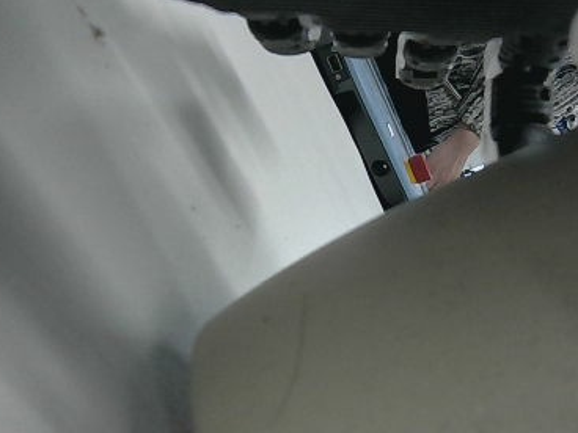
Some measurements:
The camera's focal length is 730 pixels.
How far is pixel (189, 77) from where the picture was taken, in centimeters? approx. 24.3 cm
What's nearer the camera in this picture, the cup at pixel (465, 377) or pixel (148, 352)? the cup at pixel (465, 377)
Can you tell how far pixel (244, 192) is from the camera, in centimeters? approx. 25.5 cm
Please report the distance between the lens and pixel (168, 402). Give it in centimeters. approx. 15.3 cm
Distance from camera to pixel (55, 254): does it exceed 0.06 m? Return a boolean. true
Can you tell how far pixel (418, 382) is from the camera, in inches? approx. 4.2 in
